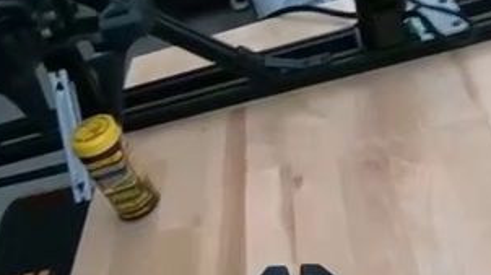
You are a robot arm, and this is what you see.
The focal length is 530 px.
| camera depth of the yellow-lidded jar | 48.0 centimetres |
| the yellow-lidded jar actual length | 11.4 centimetres |
| the yellow-lidded jar width (real) | 4.0 centimetres |
